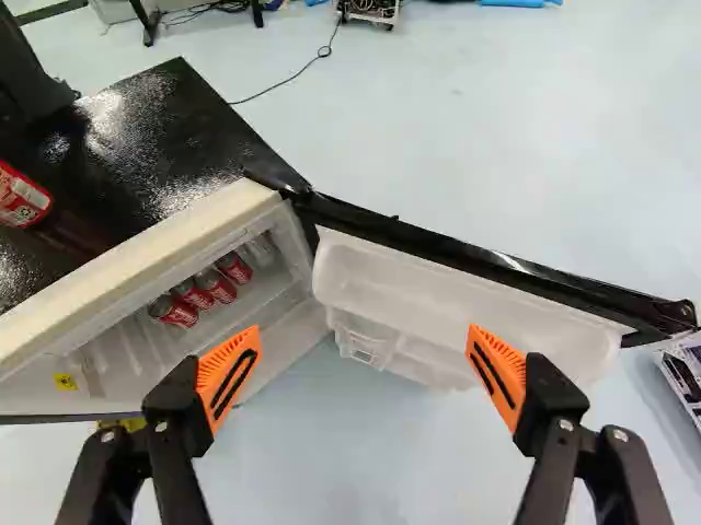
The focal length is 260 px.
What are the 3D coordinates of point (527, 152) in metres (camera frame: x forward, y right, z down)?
(1.532, 0.981, -0.718)

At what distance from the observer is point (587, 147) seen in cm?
155.6

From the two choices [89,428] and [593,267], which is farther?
[593,267]

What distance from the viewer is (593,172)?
4.823ft

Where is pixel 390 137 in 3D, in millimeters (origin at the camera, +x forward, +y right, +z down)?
(1583, 179, -830)

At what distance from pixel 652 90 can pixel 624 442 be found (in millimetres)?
3066

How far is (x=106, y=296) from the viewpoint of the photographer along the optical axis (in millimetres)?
276

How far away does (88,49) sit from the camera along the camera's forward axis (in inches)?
80.62

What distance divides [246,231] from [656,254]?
184.3cm

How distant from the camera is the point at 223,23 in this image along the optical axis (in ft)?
7.21

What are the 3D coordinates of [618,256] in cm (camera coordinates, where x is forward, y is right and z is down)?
(124.3, 124.3, -8.7)

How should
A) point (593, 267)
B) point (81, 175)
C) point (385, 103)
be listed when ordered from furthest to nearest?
point (385, 103) > point (593, 267) > point (81, 175)

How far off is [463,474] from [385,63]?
247.3cm

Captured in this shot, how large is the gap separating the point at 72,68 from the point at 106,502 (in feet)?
10.86

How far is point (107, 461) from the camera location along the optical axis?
91mm

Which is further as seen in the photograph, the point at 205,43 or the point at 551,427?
the point at 205,43

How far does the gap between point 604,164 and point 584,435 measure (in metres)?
2.05

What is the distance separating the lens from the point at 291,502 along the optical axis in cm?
82.8

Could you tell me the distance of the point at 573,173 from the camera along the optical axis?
4.800ft

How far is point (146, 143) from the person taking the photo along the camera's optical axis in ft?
1.22

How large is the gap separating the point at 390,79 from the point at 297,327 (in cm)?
185.1

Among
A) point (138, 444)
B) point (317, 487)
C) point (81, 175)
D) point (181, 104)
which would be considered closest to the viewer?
point (138, 444)

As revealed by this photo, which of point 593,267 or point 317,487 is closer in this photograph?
point 317,487
